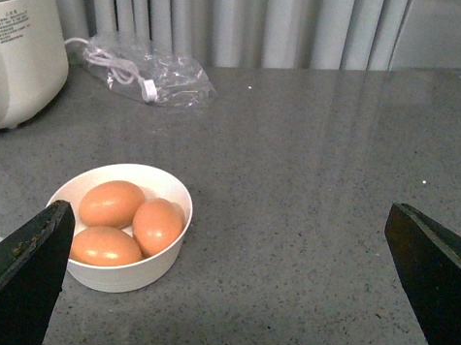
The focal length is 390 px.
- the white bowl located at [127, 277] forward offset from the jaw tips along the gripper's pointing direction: 10.7 centimetres.
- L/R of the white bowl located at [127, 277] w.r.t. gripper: Left.
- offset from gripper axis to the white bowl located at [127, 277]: 5.4 centimetres to the left, 16.0 centimetres down.
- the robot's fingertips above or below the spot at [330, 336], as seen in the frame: Above.
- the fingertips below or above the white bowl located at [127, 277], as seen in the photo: Above.
